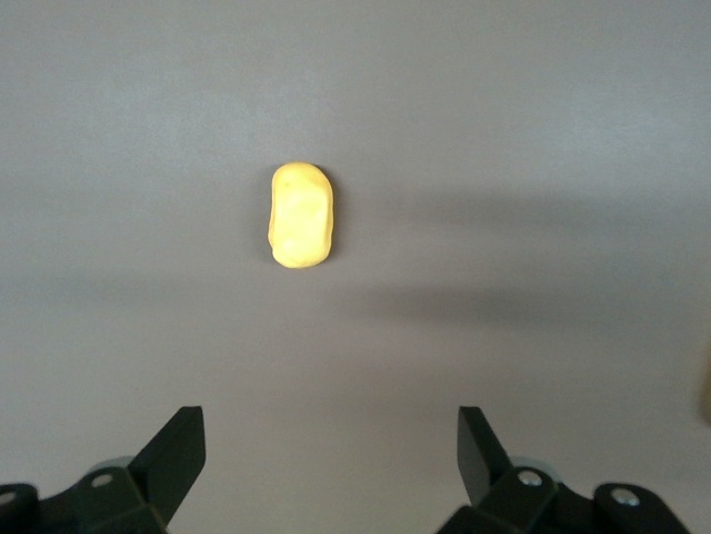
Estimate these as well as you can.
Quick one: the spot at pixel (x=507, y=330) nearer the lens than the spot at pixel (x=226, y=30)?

no

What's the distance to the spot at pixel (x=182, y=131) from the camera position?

38.7 cm

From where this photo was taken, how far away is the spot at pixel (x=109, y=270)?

42.0 cm

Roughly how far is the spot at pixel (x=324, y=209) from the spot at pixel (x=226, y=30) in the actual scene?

17.9 cm

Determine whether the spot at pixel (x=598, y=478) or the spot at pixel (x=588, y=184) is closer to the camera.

the spot at pixel (x=588, y=184)

